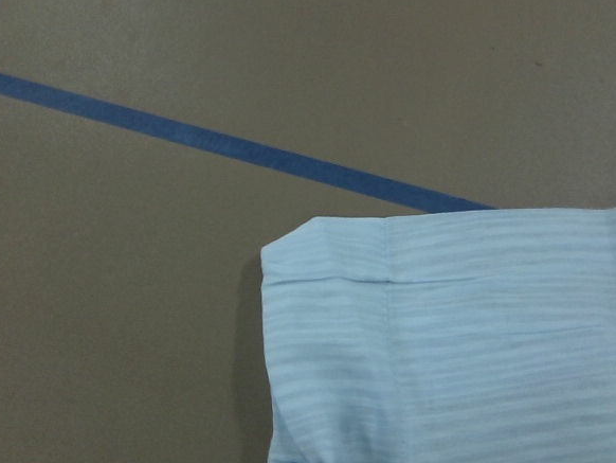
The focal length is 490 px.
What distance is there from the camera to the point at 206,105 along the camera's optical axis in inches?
8.48

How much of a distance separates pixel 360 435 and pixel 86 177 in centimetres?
14.8

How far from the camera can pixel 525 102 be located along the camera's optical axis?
21.8 cm

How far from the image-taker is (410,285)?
187 mm

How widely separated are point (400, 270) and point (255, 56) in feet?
0.38

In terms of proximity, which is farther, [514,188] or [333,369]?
[514,188]

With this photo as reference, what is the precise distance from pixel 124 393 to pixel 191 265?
5.2 centimetres

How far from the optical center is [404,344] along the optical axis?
0.586 feet

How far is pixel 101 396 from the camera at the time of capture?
17.5cm

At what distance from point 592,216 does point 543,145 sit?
1.40 inches

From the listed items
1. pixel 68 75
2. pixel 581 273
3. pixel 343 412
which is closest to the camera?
pixel 343 412

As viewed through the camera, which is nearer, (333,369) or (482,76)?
(333,369)

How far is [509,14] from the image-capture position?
9.24 inches

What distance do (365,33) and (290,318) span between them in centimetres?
13.7

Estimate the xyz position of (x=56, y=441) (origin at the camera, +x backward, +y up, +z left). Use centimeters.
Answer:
(-17.0, -7.4, 8.8)

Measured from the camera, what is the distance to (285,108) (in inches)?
8.48

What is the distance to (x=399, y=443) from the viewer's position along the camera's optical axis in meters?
0.17

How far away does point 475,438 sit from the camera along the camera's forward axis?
168mm

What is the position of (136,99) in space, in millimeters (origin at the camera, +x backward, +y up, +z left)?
(-216, 58, 76)

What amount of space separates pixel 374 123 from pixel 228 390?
124 millimetres

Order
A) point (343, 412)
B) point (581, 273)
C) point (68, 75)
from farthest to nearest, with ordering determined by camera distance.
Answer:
point (68, 75) → point (581, 273) → point (343, 412)

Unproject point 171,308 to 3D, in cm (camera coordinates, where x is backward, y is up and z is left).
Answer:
(-18.6, -2.9, 5.2)

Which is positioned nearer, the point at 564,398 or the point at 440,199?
the point at 564,398
